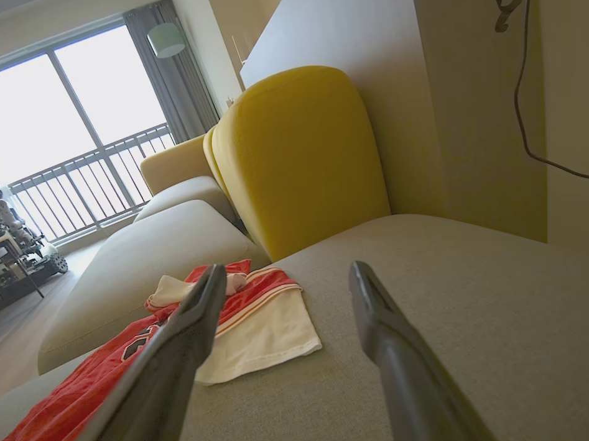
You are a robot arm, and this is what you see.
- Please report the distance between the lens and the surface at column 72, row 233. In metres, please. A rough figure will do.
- The depth is 3.16 m.
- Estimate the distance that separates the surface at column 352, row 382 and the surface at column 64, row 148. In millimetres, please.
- I'd say 3653 mm.
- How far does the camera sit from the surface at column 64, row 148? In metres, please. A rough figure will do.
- Its depth is about 2.94 m.
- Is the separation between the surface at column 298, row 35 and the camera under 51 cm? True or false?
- false
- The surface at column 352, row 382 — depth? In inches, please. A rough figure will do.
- Close to 10 in.
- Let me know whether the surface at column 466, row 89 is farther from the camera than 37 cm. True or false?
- true
